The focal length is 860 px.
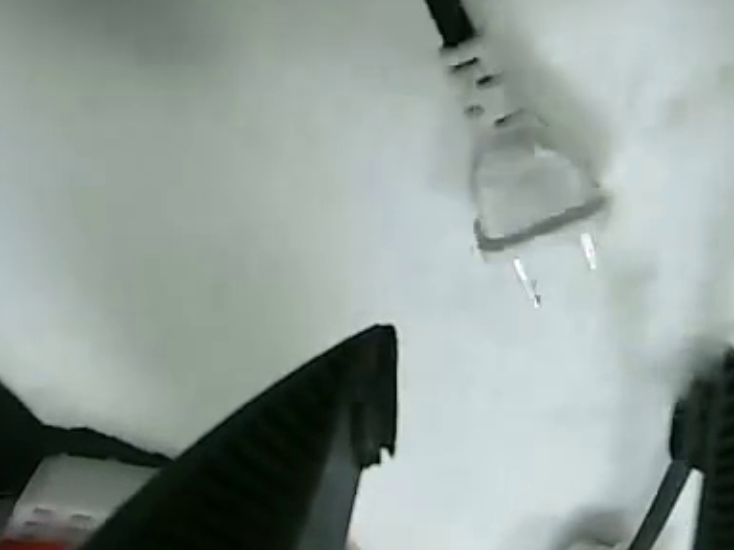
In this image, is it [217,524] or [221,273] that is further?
[221,273]

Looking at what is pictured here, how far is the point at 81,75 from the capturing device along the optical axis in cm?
16.2

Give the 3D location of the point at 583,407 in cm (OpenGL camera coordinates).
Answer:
(4.9, -3.0, -19.4)

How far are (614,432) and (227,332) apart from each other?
9.2cm

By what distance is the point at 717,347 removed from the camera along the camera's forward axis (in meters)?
0.17

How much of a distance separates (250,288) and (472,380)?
0.05 metres

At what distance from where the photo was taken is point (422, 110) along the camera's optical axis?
0.15m

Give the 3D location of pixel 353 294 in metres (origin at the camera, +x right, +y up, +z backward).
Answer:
(-0.003, -0.004, -0.185)

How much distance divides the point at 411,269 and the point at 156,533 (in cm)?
9.2

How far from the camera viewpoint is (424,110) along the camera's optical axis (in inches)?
5.89

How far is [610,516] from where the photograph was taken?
22.1 cm

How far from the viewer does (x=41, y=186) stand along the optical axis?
18.4 centimetres

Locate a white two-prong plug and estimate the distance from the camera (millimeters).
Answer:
(529, 183), 155 millimeters

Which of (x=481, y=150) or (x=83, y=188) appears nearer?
(x=481, y=150)

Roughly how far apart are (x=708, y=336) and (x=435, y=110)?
0.07 m

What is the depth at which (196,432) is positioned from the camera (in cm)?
23.3

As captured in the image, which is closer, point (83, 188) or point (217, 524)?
point (217, 524)

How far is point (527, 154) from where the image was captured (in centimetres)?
15.1
